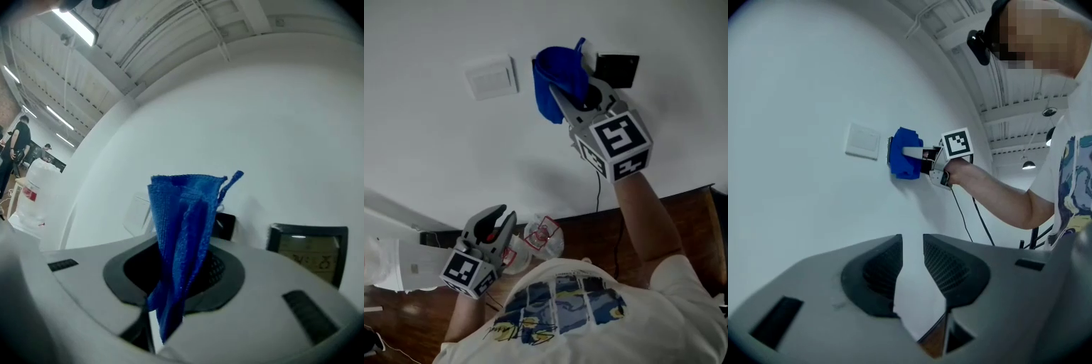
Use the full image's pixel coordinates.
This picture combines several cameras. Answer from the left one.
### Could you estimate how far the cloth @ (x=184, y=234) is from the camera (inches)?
roughly 2.9 inches

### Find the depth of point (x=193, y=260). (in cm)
roughly 7.1 centimeters

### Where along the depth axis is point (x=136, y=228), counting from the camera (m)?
roughly 0.168 meters

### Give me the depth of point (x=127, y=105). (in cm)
roughly 111.9 centimeters

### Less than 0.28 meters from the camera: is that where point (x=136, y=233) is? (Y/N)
Y

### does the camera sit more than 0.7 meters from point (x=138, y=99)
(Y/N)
Y

